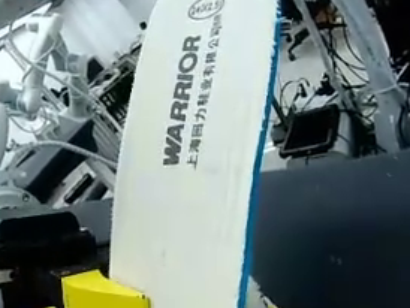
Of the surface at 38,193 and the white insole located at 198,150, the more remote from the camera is the surface at 38,193.
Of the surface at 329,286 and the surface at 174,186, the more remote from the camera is the surface at 329,286.
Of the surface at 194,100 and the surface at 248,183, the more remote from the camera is the surface at 194,100.
